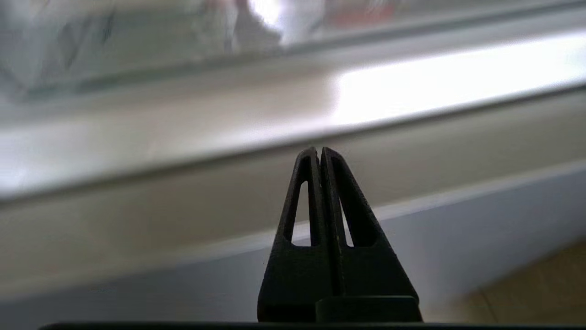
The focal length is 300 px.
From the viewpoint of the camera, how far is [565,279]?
0.90m

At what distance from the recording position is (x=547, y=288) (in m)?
0.89
